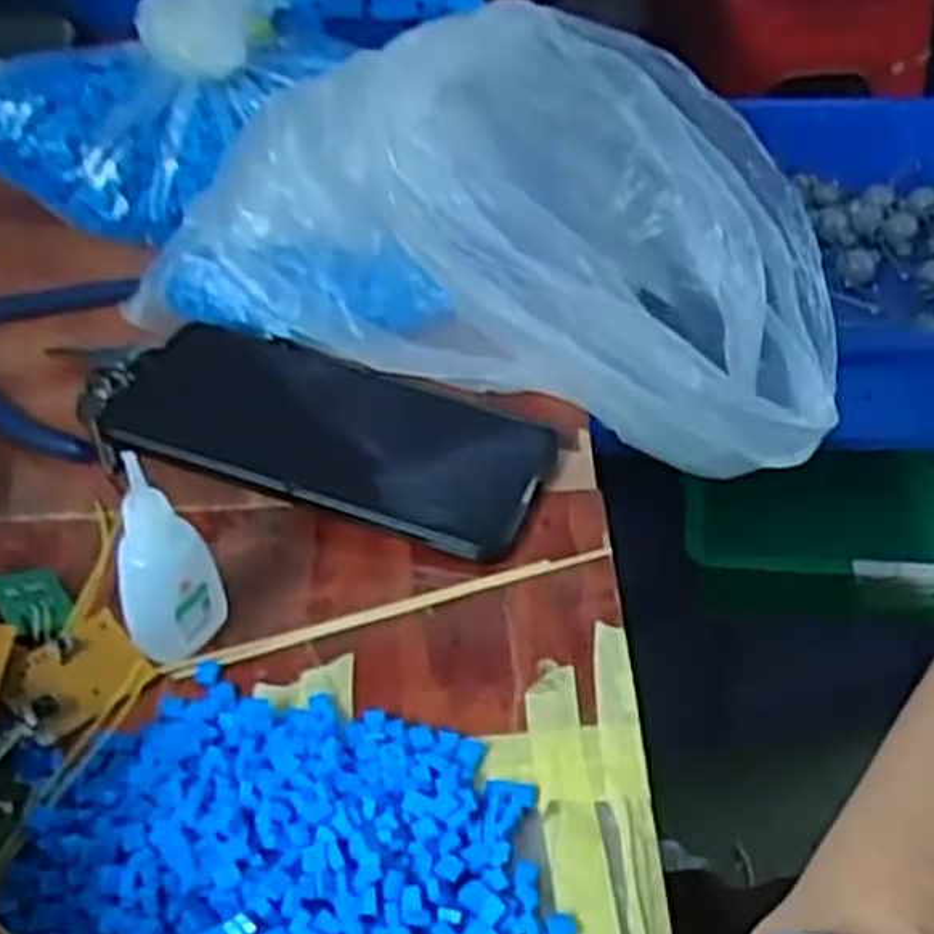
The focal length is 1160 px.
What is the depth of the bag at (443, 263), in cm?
50.7
